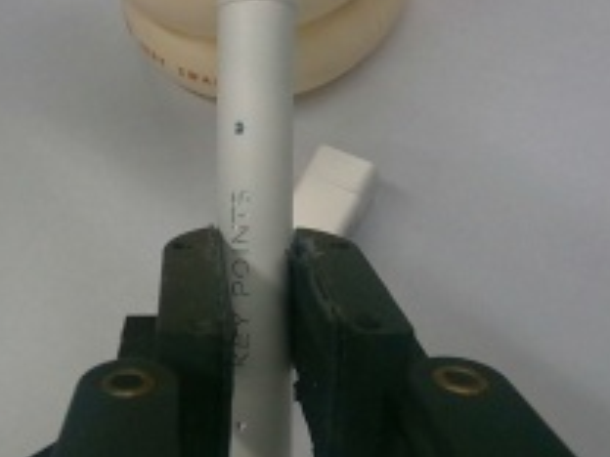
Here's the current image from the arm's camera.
> camera to the white pen at [253, 159] distance pls
(Unit: cm) Reply in plain English.
The camera is separated from the white pen at [253, 159] by 8.7 centimeters.
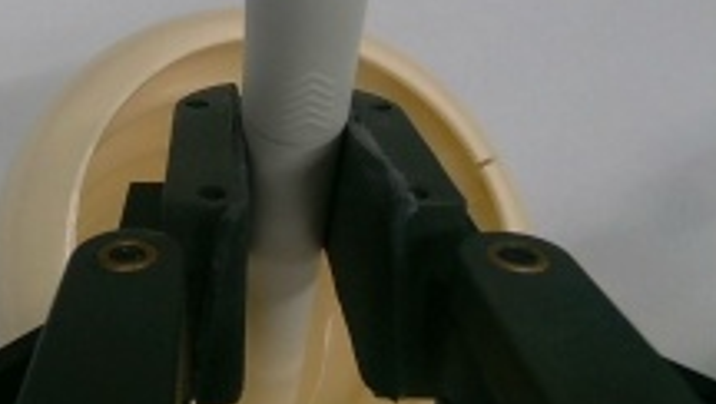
> camera to the grey-tipped marker at [296, 61] distance pls
(Unit: cm) Reply in plain English.
The camera is separated from the grey-tipped marker at [296, 61] by 9.0 centimeters.
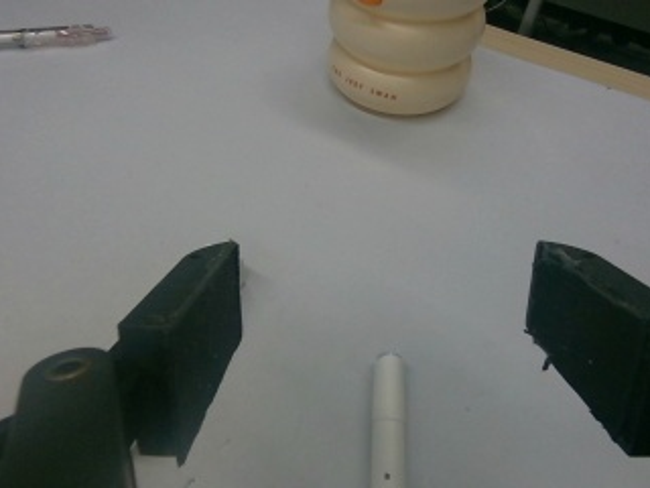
> camera to the thin white plastic pen at [386, 421] distance pls
(Unit: cm) Reply in plain English.
The camera is separated from the thin white plastic pen at [386, 421] by 16.8 centimeters.
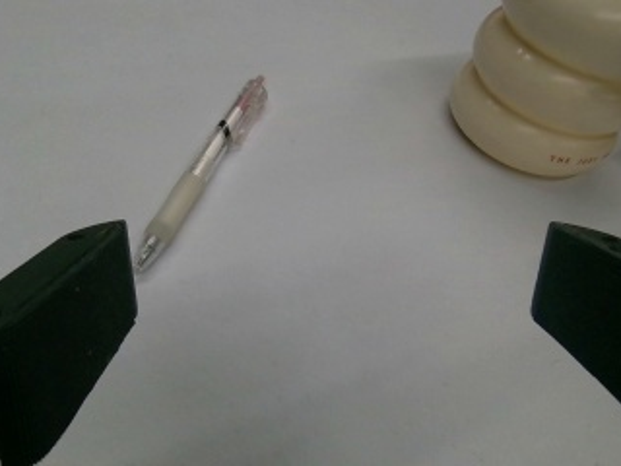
> camera to the surface at [301, 311] distance pls
(Unit: cm) Reply in plain English.
The camera is separated from the surface at [301, 311] by 17.7 centimeters.
